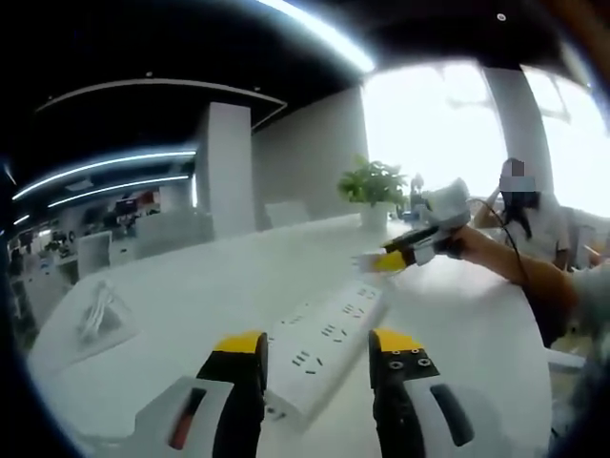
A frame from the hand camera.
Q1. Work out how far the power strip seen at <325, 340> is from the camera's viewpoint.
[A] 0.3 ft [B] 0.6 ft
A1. [B] 0.6 ft

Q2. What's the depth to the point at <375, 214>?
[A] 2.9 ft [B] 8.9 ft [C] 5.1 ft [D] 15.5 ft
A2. [A] 2.9 ft

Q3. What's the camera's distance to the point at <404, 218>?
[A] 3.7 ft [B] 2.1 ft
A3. [A] 3.7 ft

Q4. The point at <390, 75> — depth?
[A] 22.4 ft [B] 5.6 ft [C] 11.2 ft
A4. [B] 5.6 ft

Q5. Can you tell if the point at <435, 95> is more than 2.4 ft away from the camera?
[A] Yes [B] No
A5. [A] Yes

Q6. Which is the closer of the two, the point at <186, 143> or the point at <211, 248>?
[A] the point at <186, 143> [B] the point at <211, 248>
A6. [B] the point at <211, 248>

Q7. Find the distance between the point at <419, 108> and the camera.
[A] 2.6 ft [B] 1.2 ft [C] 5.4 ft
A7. [C] 5.4 ft

